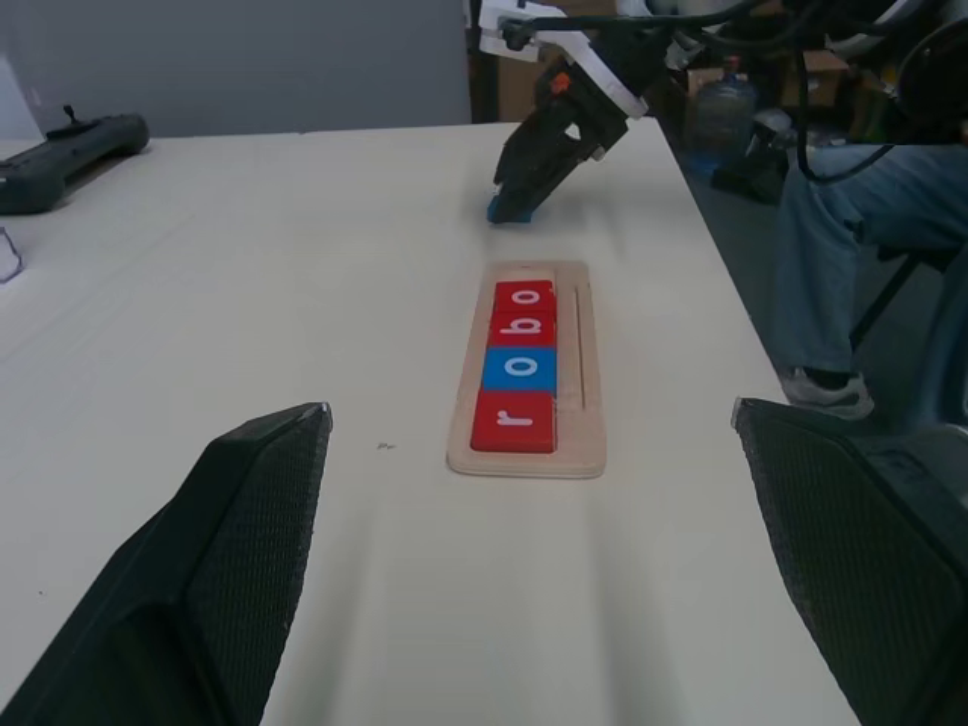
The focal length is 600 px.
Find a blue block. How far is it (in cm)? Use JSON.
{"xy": [511, 369], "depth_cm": 27.4}
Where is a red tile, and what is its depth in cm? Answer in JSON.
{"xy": [511, 419], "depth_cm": 24.5}
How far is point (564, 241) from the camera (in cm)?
39.8
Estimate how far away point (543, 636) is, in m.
0.176
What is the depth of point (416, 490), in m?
0.227
